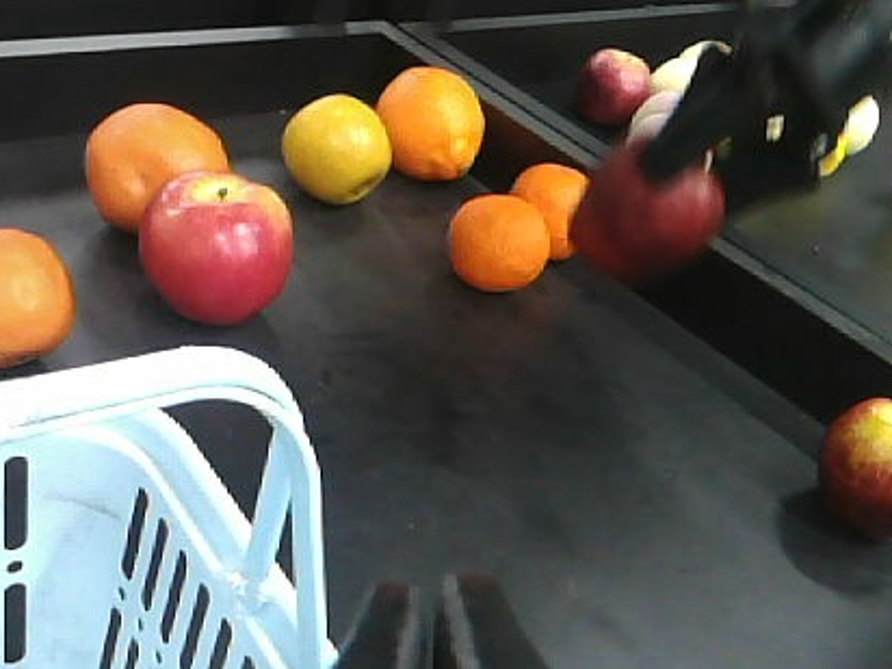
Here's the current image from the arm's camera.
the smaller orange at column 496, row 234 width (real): 3in
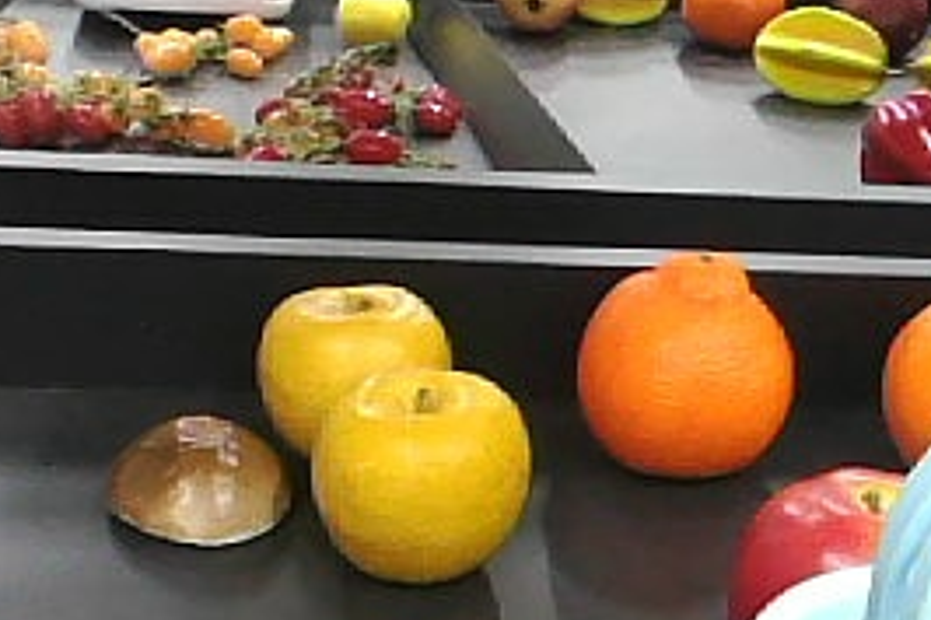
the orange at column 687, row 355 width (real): 4in
